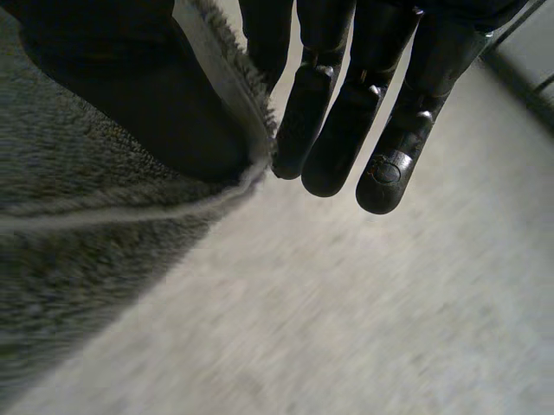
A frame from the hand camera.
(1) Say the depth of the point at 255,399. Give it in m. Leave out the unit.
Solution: 0.520
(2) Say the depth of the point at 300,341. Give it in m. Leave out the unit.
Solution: 0.570
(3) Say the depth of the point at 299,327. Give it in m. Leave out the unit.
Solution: 0.579
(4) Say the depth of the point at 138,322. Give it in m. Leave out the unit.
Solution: 0.518
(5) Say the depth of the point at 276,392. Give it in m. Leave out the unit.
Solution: 0.530
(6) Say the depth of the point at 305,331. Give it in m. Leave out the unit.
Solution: 0.578
